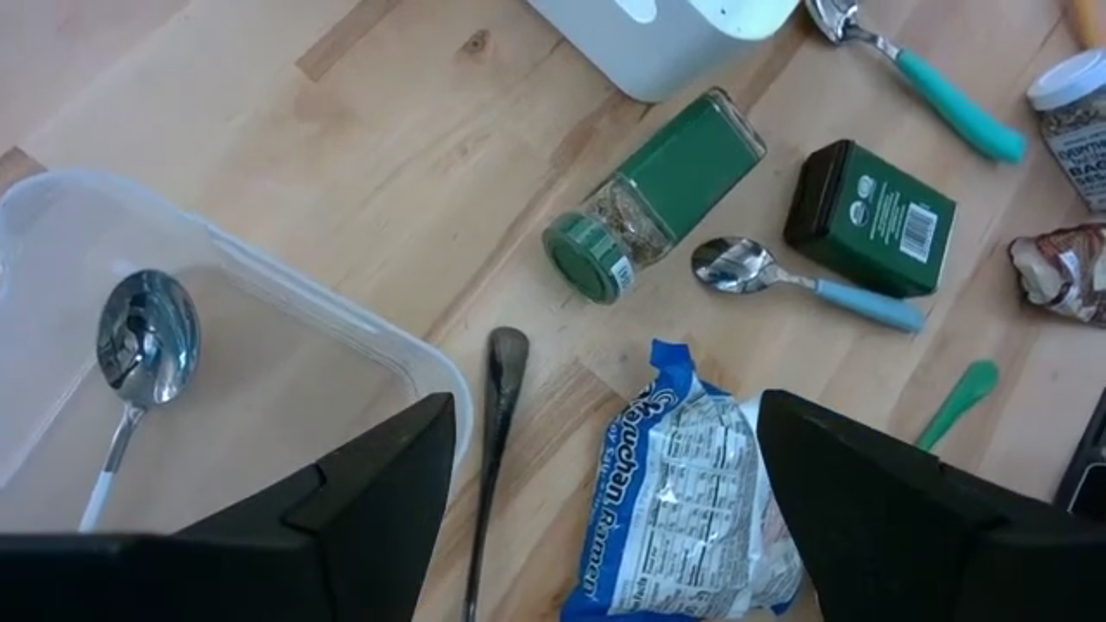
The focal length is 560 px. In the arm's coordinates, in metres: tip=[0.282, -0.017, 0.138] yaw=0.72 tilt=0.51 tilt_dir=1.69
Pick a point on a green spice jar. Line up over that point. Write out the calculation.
Green spice jar: pixel (647, 206)
Where the gripper would land: (480, 381)
Gap right in the image: about 0.064 m
Gap up in the image: about 0.074 m
Image right, in the arm's axes = (cos(yaw), sin(yaw)) = (cos(0.72), sin(0.72)) = (0.752, 0.659)
Image up, in the arm's axes = (-sin(yaw), cos(yaw)) = (-0.659, 0.752)
Move = gap right * image right + gap up * image up = 0.064 * (0.752, 0.659) + 0.074 * (-0.659, 0.752) = (-0.001, 0.098) m
Target = tip + move = (0.282, -0.017) + (-0.001, 0.098) = (0.281, 0.081) m
Distance to move = sqrt((-0.001)^2 + 0.098^2) = 0.098 m
Lined up already (within 0.02 m)? 0.098 >= 0.02, so no
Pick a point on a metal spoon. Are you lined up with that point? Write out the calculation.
Metal spoon: pixel (508, 344)
Where the gripper would land: (480, 381)
Gap right in the image: about 0.013 m
Gap up in the image: about 0.016 m
Image right, in the arm's axes = (cos(yaw), sin(yaw)) = (cos(0.72), sin(0.72)) = (0.752, 0.659)
Image up, in the arm's axes = (-sin(yaw), cos(yaw)) = (-0.659, 0.752)
Move = gap right * image right + gap up * image up = 0.013 * (0.752, 0.659) + 0.016 * (-0.659, 0.752) = (-0.001, 0.021) m
Target = tip + move = (0.282, -0.017) + (-0.001, 0.021) = (0.281, 0.004) m
Distance to move = sqrt((-0.001)^2 + 0.021^2) = 0.021 m
Lined up (within 0.02 m)? 0.021 >= 0.02, so no
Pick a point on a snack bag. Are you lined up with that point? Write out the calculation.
Snack bag: pixel (688, 558)
Where the gripper would land: (480, 381)
Gap right in the image: about 0.080 m
Gap up in the image: about -0.073 m
Image right, in the arm's axes = (cos(yaw), sin(yaw)) = (cos(0.72), sin(0.72)) = (0.752, 0.659)
Image up, in the arm's axes = (-sin(yaw), cos(yaw)) = (-0.659, 0.752)
Move = gap right * image right + gap up * image up = 0.080 * (0.752, 0.659) + (-0.073) * (-0.659, 0.752) = (0.108, -0.002) m
Target = tip + move = (0.282, -0.017) + (0.108, -0.002) = (0.390, -0.019) m
Distance to move = sqrt(0.108^2 + (-0.002)^2) = 0.108 m
Lined up (within 0.02 m)? 0.108 >= 0.02, so no
